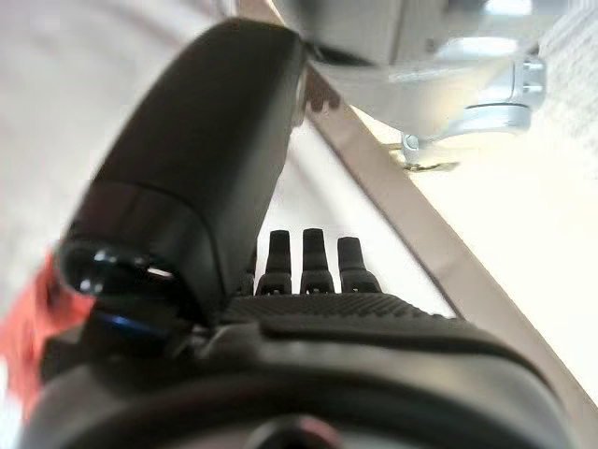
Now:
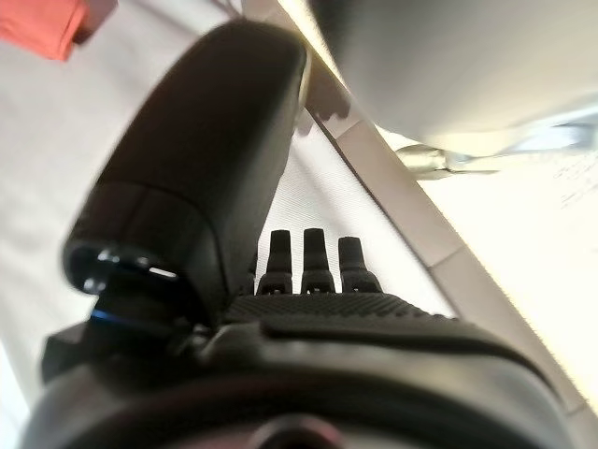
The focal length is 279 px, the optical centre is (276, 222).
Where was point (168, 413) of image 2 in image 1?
on the gripper
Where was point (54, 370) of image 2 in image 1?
on the gripper
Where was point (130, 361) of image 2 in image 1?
on the gripper
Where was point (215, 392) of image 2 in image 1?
on the gripper
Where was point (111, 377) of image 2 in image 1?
on the gripper
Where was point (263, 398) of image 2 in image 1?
on the gripper
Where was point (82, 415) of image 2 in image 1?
on the gripper
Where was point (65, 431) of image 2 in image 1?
on the gripper
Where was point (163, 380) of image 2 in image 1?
on the gripper
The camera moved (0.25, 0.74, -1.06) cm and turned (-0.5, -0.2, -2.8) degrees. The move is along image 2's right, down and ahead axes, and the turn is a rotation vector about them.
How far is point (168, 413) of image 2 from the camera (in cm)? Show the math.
In image 1: it moves with the camera, so can't triangulate
Depth ≈ 4.5 cm
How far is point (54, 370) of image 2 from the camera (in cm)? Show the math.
In image 1: it moves with the camera, so can't triangulate
Depth ≈ 5.3 cm
